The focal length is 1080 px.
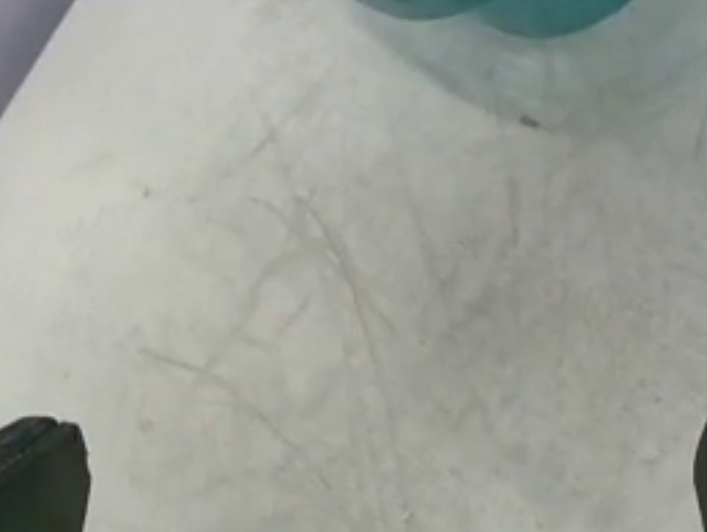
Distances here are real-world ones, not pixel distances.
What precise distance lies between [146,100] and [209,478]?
24.7 centimetres

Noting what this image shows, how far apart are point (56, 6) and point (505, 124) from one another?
0.420 meters

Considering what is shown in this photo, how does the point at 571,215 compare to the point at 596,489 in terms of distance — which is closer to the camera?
the point at 596,489

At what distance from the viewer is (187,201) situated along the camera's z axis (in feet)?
1.873

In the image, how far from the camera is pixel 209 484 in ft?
1.584

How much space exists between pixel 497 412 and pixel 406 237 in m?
0.097

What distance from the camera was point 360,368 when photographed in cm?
45.6

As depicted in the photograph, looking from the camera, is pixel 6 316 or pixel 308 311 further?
pixel 6 316

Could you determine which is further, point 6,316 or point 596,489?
point 6,316

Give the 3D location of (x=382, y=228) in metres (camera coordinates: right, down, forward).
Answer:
(0.013, -0.016, 0.480)

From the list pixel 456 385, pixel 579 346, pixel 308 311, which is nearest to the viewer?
pixel 579 346

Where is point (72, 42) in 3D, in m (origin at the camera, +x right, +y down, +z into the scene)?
(-0.181, -0.144, 0.706)

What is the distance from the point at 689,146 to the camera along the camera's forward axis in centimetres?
40.2

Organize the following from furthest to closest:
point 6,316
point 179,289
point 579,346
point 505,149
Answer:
point 6,316 > point 179,289 > point 505,149 > point 579,346

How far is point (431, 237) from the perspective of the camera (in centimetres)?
46.1

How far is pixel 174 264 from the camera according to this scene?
0.557 m

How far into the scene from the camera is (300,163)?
529 mm

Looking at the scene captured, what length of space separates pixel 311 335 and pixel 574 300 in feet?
0.419

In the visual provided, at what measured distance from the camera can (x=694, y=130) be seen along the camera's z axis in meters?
0.404

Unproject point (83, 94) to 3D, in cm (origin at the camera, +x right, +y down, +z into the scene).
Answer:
(-16.6, -10.5, 67.3)

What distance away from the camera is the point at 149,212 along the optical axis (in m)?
0.588

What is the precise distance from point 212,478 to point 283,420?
0.045 meters

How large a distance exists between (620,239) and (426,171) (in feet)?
0.345
